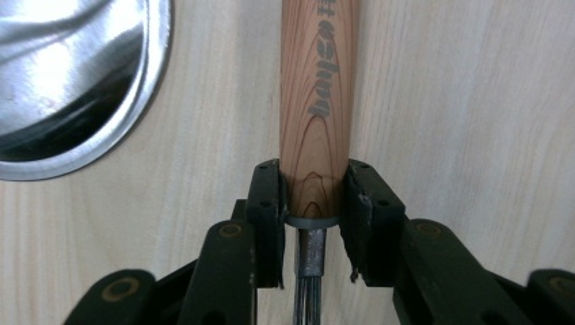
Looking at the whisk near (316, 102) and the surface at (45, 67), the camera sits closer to the whisk near (316, 102).
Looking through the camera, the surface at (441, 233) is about 6.7 cm away.
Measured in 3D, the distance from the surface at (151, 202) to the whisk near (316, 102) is 9.7 cm.
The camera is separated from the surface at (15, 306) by 14.6 cm.
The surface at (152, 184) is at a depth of 13.4 cm.
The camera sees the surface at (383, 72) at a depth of 12.2 cm.
